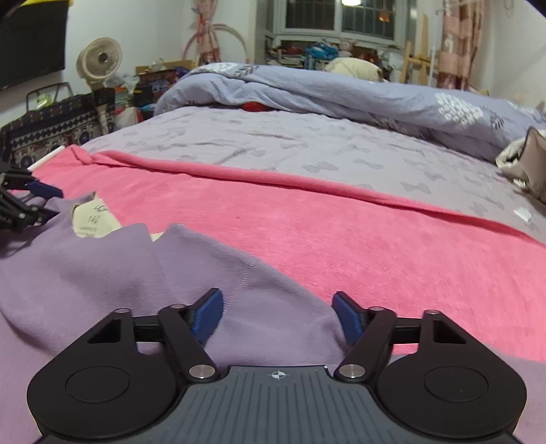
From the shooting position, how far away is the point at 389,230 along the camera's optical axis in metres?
0.248

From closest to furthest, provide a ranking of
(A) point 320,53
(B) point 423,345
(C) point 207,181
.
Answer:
(B) point 423,345, (C) point 207,181, (A) point 320,53

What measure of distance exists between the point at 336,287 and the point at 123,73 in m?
2.072

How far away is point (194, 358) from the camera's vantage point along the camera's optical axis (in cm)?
6.1

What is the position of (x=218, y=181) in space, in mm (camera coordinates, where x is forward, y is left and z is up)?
(308, 75, 68)

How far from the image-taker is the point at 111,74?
97.5 centimetres

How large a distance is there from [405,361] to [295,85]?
2.869 ft

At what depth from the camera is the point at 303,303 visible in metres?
0.151

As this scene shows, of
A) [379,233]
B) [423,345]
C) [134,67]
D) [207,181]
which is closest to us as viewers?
[423,345]

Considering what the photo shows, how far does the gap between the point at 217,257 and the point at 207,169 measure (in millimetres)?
181

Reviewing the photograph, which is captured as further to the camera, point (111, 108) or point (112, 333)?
point (111, 108)

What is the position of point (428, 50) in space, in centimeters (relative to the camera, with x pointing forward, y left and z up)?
(143.4, -124.8, 154.8)

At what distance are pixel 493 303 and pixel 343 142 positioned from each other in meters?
0.448

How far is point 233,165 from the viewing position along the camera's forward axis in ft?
1.206

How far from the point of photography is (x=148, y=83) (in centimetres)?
140.5

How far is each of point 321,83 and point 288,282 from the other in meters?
0.790

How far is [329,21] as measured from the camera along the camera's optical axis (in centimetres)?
208.3

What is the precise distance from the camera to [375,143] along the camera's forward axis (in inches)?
21.80

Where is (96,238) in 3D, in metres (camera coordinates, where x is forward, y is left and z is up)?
(0.168, 0.147, -0.002)

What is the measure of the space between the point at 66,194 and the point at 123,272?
255 millimetres

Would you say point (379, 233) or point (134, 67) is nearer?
point (379, 233)

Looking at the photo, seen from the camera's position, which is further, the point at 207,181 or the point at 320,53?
the point at 320,53

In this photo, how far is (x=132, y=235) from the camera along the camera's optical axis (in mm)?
165
